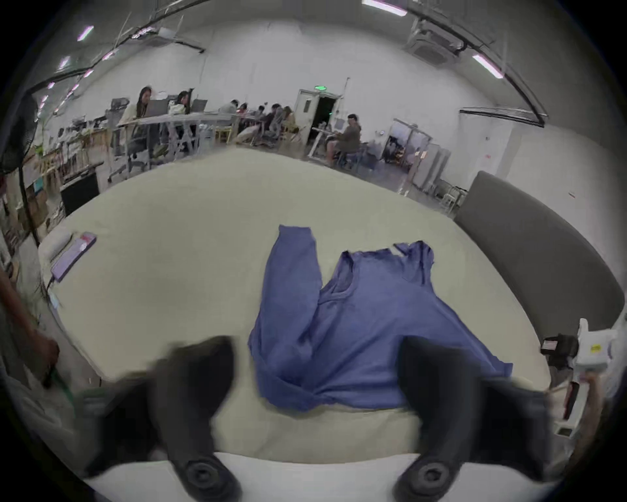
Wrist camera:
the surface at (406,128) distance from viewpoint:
5485 mm
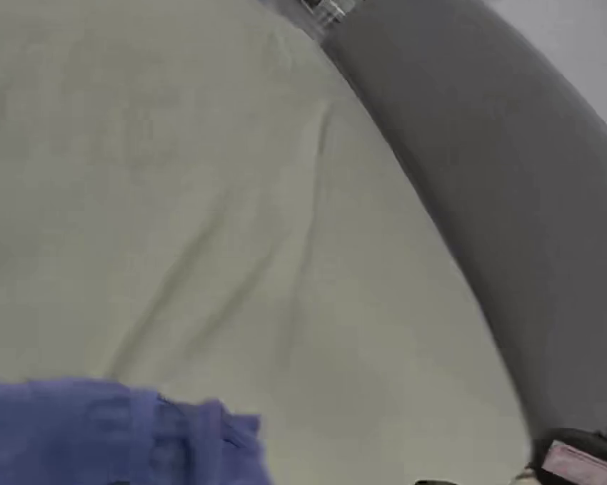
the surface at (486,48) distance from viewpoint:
981 mm
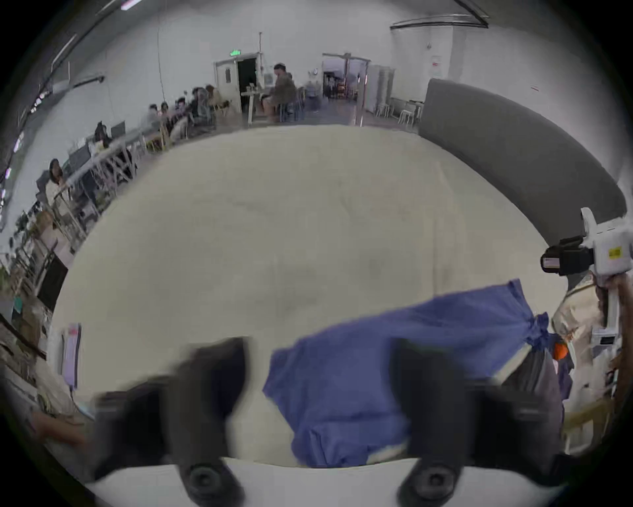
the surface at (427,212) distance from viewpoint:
447 mm
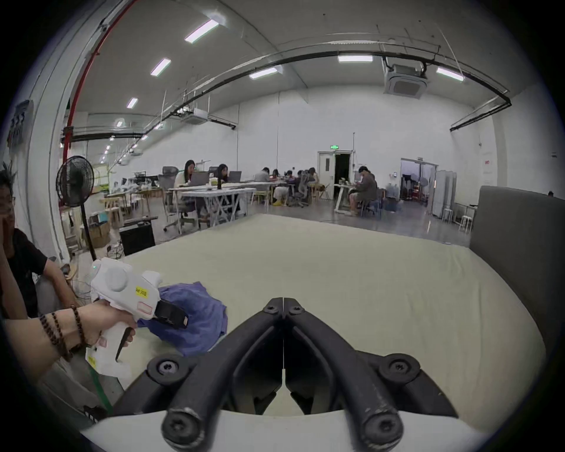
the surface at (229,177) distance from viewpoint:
2811 mm
